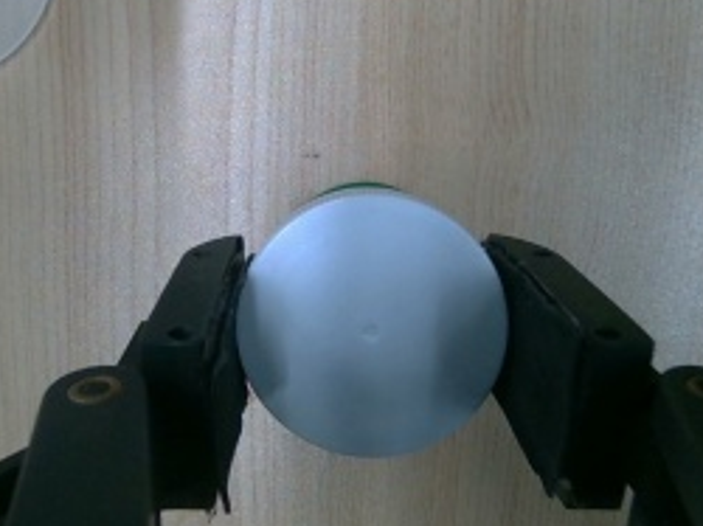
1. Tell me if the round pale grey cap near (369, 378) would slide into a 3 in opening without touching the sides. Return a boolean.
True
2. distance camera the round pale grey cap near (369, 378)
8.6 cm.
